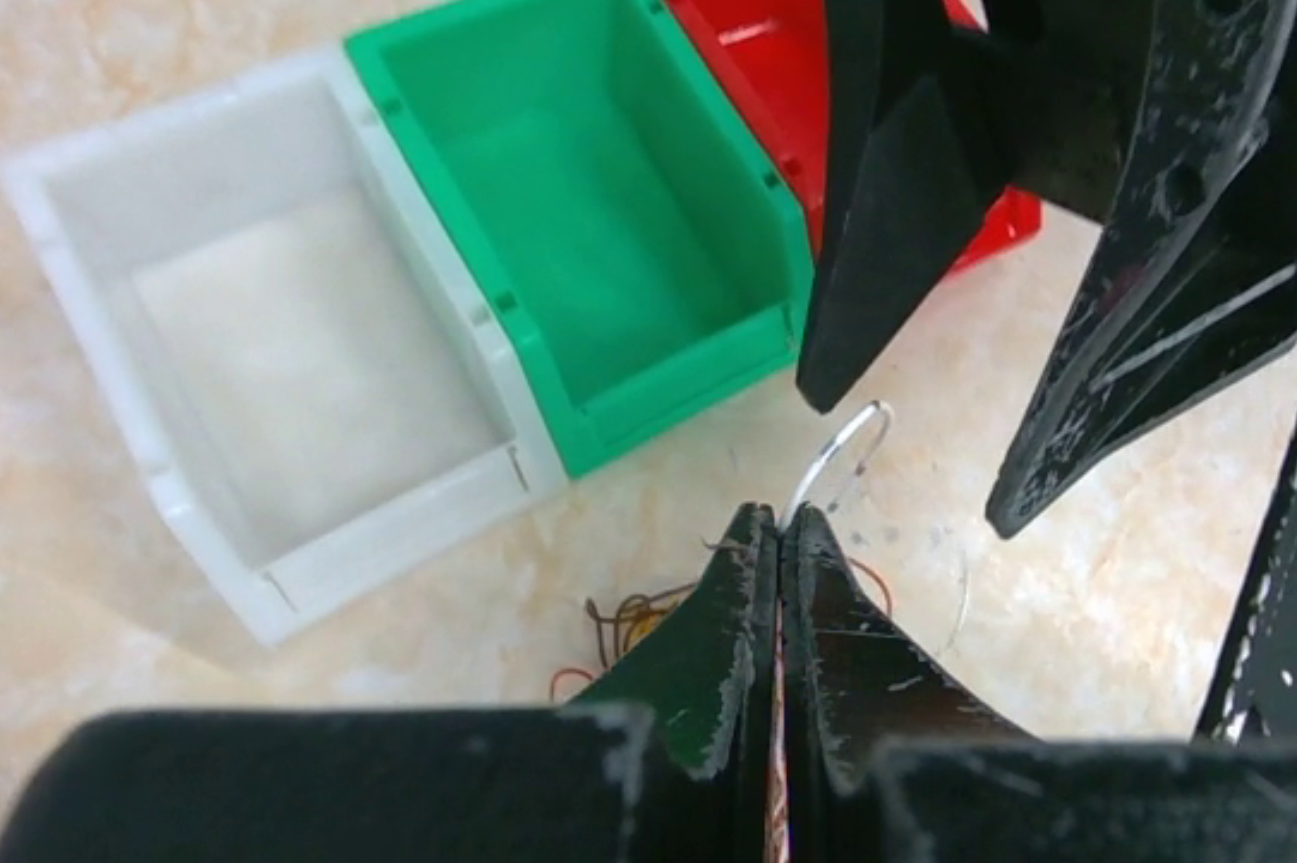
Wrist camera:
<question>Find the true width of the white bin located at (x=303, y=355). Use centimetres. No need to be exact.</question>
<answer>12 centimetres.</answer>
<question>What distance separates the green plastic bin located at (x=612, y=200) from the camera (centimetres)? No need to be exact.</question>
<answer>47 centimetres.</answer>
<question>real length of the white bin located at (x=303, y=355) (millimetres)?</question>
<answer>183 millimetres.</answer>
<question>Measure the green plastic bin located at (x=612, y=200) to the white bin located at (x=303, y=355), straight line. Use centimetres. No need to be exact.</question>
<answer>15 centimetres.</answer>
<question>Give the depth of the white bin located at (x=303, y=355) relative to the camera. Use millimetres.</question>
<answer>419 millimetres.</answer>
